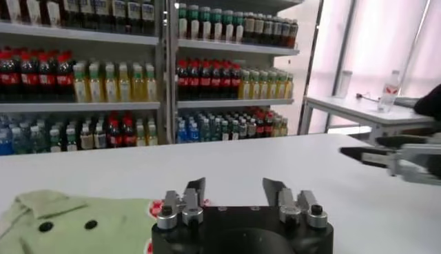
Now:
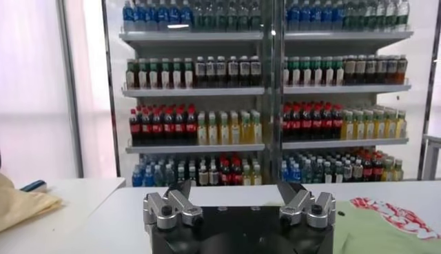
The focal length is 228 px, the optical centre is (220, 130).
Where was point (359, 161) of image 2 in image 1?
[253, 120]
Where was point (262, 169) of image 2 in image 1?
[157, 129]
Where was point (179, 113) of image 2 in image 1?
[45, 60]
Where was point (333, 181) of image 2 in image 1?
[229, 138]
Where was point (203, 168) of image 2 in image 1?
[86, 129]
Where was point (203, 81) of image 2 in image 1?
[76, 20]
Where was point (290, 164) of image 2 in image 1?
[189, 124]
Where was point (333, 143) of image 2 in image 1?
[231, 103]
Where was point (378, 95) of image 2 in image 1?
[274, 58]
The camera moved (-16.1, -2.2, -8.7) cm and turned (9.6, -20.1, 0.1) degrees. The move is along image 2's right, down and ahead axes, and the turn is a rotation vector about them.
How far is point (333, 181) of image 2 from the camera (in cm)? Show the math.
Same point in image 1: (229, 138)
Lens distortion: small
Without the rotation = (229, 138) rotated by (-9.6, 20.1, -0.1) degrees = (315, 179)
Parallax in x = 315 − 333 = -18 px
Pixels from centre = 315 − 220 = 95 px
Depth = (focal length × move right − pixels from centre × move ahead) / parallax = (228 × (-16.1) − 95 × (-8.7)) / (-18) = (-3670.8 − (-826.5)) / (-18) = -2844.3 / (-18) = 158.0 cm
